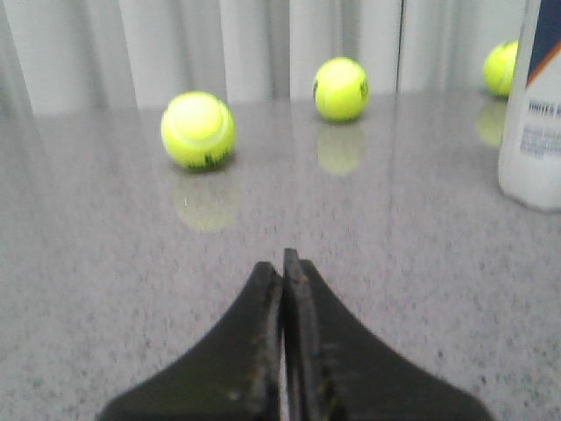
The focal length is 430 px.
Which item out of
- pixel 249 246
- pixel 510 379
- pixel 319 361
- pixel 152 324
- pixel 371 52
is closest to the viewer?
pixel 319 361

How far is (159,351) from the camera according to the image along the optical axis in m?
0.209

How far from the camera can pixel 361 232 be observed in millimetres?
289

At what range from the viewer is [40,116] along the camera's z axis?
2.042 ft

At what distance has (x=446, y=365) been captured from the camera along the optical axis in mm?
190

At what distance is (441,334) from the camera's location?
205mm

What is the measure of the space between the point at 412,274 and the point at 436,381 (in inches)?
7.53

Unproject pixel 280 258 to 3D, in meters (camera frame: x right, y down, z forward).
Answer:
(-0.001, 0.042, 0.271)

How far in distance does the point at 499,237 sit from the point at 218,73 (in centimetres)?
45.5

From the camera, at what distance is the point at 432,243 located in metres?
0.272

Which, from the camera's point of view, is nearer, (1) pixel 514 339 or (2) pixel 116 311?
(1) pixel 514 339

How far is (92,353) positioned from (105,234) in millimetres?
120

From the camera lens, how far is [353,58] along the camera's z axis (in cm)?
62.6

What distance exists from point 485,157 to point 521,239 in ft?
0.453

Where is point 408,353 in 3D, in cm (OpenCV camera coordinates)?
(5.8, 7.4, 19.7)

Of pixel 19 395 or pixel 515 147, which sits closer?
pixel 19 395

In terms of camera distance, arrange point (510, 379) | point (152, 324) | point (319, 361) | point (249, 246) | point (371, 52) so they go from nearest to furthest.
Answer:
point (319, 361)
point (510, 379)
point (152, 324)
point (249, 246)
point (371, 52)

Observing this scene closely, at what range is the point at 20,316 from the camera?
0.241 m

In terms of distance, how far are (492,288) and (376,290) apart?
2.37 inches

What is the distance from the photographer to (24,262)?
292 mm

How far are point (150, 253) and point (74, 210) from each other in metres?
0.111

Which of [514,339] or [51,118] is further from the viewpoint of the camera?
[51,118]

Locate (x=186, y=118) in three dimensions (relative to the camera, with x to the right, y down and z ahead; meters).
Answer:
(-0.082, -0.062, 0.370)
